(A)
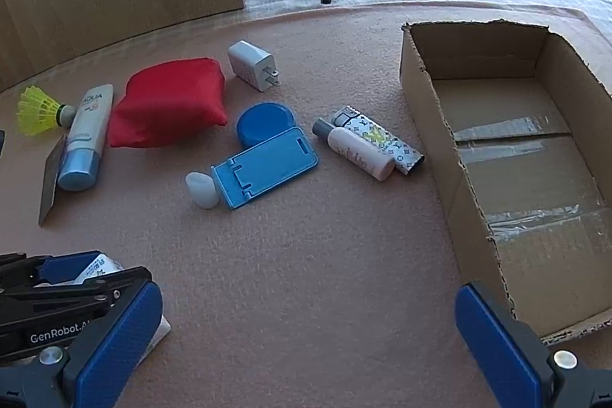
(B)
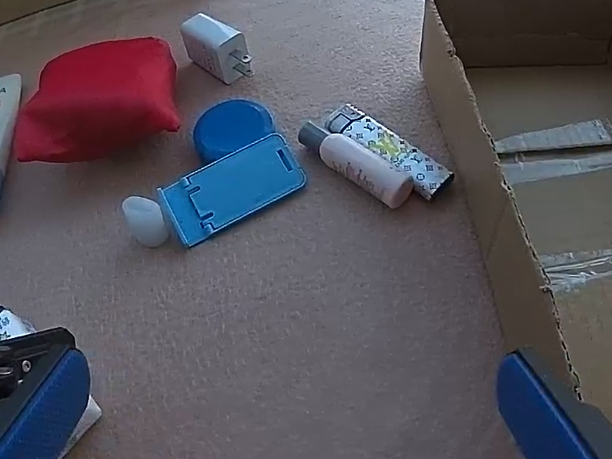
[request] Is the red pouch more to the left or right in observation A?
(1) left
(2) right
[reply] 1
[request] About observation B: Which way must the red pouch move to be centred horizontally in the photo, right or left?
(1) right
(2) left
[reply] 1
